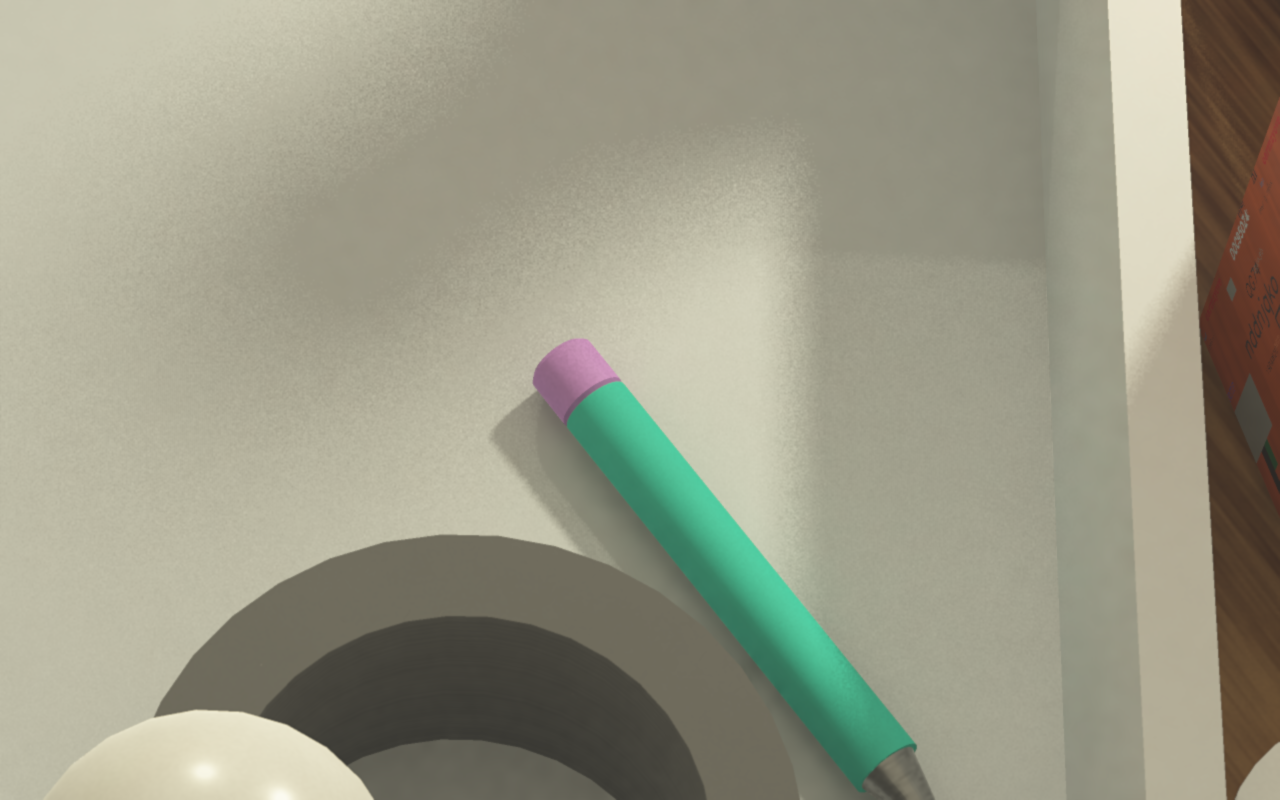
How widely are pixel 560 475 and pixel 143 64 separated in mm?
111

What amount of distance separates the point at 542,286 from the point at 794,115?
5.9cm

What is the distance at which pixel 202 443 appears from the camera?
2.422ft

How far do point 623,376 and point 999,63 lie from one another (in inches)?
3.81

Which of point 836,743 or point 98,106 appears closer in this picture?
point 836,743

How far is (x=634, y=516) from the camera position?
0.737 metres

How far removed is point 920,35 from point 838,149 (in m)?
0.030

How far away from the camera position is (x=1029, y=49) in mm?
788

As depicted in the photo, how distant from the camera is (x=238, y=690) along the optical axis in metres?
0.664

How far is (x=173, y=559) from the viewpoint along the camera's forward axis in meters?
0.728

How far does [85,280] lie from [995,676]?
0.569 ft

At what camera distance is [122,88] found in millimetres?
771

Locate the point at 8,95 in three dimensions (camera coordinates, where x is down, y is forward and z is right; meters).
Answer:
(-0.055, 0.769, -0.113)

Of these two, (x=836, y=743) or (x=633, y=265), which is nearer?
(x=836, y=743)

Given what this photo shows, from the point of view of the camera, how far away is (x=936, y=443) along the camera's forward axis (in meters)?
0.747

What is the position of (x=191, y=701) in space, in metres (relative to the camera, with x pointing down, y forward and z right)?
(0.047, 0.663, -0.069)

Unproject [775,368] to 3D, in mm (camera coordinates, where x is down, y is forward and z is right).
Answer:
(-6, 752, 24)

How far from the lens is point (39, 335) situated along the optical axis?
0.746m

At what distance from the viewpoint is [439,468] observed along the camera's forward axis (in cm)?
73.9

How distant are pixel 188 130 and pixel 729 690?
0.166 m
